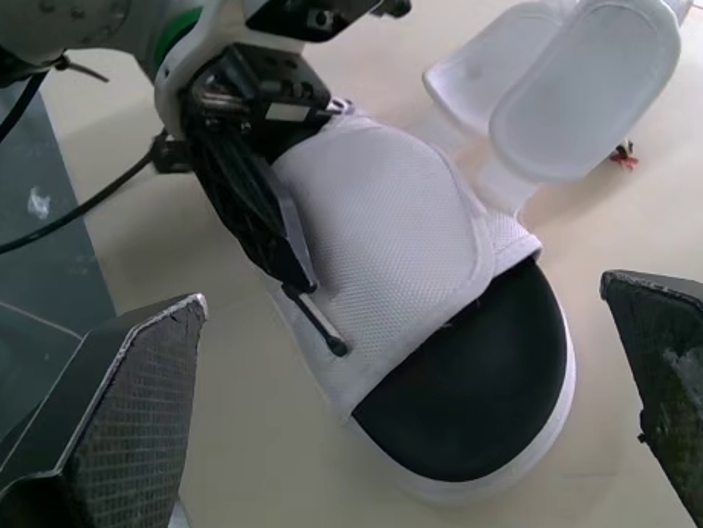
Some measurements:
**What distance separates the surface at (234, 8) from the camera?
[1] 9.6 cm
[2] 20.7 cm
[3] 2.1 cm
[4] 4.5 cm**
2

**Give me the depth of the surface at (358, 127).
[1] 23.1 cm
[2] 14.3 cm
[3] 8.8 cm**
1

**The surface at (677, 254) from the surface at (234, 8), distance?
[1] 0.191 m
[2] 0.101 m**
1

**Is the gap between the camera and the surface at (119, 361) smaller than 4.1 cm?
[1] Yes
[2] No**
2

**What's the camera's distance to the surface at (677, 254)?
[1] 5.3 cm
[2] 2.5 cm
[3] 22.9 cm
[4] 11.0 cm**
3

